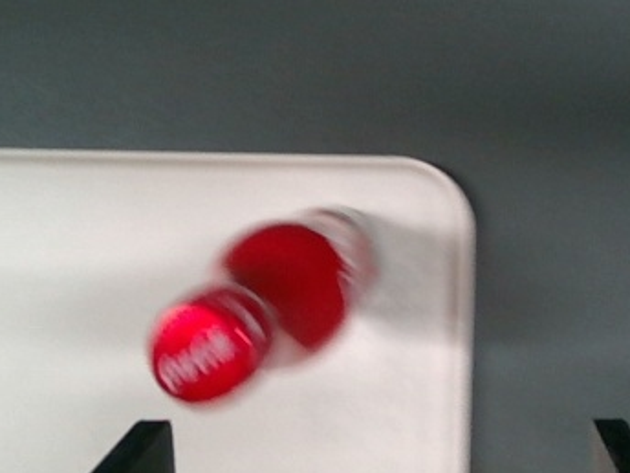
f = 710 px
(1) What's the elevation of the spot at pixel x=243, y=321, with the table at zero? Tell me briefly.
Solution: It's 14.5 centimeters up.
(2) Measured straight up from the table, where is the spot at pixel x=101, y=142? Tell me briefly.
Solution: It's 0.0 centimeters up.
